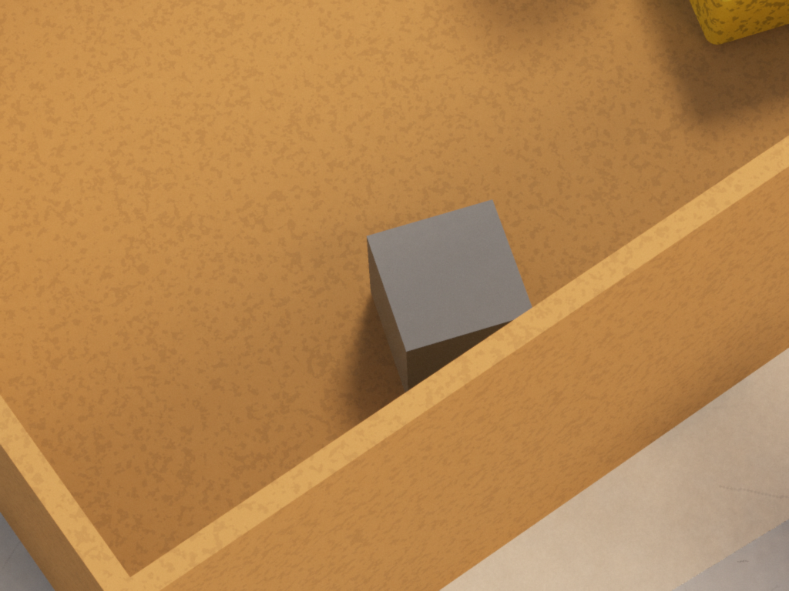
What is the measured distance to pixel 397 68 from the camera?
706 mm

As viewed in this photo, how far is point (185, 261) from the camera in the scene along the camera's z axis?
68.4 cm

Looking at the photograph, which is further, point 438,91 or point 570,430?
point 438,91

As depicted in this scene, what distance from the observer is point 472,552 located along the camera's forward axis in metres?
0.64

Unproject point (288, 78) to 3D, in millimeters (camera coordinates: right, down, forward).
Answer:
(-28, -58, 706)

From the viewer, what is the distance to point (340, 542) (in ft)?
1.88

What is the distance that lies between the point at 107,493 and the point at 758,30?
21.2 centimetres

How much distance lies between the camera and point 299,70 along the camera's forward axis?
707 mm

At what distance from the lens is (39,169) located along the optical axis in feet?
2.28

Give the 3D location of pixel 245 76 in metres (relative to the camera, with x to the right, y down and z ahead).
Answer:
(-0.040, -0.058, 0.706)

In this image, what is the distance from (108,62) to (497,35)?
0.342 ft

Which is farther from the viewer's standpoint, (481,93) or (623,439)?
(481,93)

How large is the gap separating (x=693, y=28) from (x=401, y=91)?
3.16 inches

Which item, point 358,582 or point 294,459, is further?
point 294,459

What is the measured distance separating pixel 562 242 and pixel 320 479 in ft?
0.56

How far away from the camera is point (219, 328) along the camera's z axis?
67.6 cm

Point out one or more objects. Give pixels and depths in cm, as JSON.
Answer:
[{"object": "block", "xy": [443, 287], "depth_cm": 64.4}]

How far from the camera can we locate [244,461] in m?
0.66
